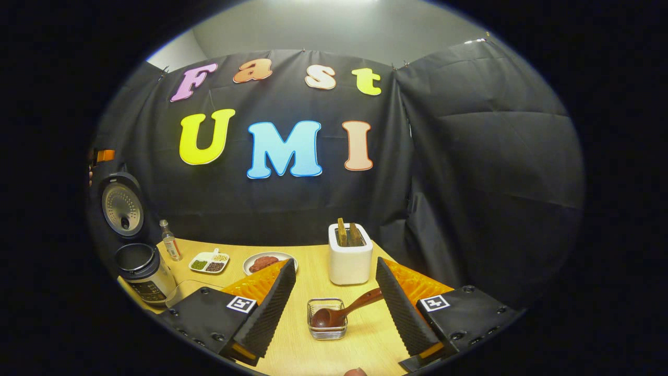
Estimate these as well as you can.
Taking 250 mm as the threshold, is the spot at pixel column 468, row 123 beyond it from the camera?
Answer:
Yes.
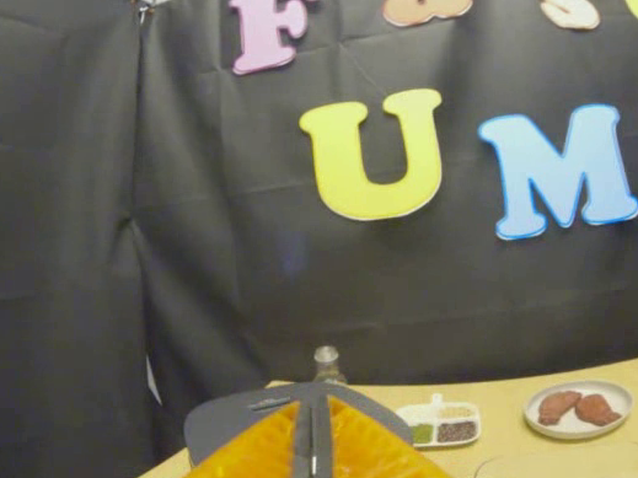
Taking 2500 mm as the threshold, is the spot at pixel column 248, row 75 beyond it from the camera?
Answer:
No.
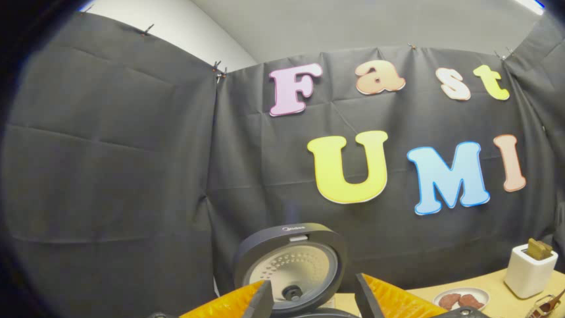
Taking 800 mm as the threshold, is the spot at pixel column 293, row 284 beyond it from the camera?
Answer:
No.
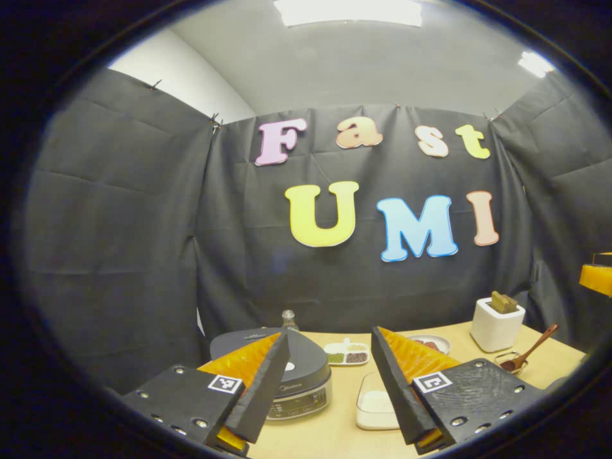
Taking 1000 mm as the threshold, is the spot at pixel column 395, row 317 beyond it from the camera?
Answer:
No.
